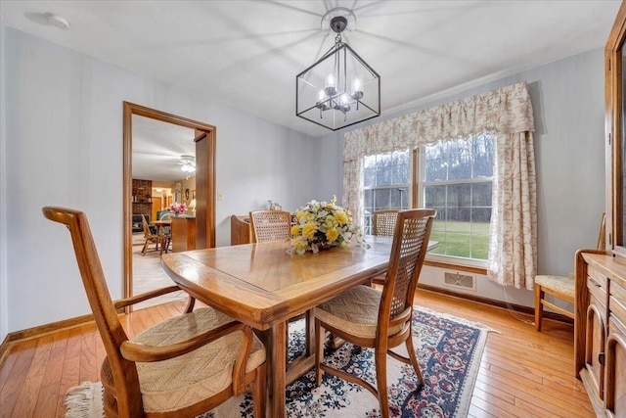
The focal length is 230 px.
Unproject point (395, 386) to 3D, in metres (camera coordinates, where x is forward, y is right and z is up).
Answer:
(1.40, 0.50, -1.06)

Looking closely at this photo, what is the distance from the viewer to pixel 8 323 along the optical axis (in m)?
1.82

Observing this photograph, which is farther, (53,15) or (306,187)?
(306,187)

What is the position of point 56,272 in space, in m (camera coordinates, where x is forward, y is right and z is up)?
(2.02, -2.22, -0.55)

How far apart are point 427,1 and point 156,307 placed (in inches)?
143

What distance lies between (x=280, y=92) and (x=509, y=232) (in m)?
2.93

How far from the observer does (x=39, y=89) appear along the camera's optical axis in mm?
1940

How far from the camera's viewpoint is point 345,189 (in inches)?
149

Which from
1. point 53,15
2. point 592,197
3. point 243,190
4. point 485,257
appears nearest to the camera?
point 53,15

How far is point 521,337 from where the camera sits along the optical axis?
1.93m

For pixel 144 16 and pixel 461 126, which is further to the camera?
pixel 461 126

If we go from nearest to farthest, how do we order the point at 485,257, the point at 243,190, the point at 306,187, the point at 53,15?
the point at 53,15 < the point at 485,257 < the point at 243,190 < the point at 306,187

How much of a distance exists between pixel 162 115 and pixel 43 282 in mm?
1877

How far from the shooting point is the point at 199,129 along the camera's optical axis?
296 cm

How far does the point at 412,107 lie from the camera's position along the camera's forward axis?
3.16 meters

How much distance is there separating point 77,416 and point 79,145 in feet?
6.86

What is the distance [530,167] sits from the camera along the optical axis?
7.47 ft

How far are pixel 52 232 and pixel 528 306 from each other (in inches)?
175

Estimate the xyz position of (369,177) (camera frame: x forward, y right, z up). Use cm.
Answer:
(372, 90, 50)

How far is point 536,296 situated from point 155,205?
42.0ft

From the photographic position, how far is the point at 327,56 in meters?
1.67

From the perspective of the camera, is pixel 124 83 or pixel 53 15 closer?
pixel 53 15

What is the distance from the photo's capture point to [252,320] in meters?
0.67
